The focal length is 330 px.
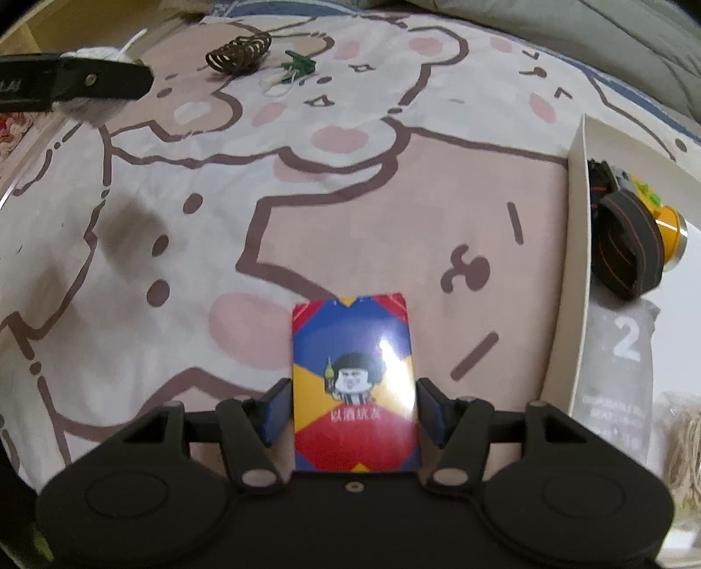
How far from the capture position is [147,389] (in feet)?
0.556

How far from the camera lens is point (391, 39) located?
327 millimetres

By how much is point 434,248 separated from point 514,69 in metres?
0.300

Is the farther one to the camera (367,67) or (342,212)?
(367,67)

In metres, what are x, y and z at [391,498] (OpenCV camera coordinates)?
(0.006, 0.035, 0.051)

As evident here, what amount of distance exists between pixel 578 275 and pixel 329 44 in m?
0.421

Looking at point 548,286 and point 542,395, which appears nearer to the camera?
point 542,395

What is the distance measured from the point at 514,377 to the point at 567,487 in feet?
0.411

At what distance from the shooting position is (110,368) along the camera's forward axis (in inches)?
6.90

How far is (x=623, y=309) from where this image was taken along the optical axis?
0.497 feet

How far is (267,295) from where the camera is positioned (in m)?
0.191

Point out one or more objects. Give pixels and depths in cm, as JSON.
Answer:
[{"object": "box", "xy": [578, 261], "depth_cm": 15.3}]

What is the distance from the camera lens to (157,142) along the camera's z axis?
278 millimetres

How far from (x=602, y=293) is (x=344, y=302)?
0.521 ft

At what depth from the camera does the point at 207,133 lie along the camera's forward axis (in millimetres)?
274

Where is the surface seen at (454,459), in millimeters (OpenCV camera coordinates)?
(21, 33, 62)

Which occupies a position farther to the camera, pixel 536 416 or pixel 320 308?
pixel 320 308

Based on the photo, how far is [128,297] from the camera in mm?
197
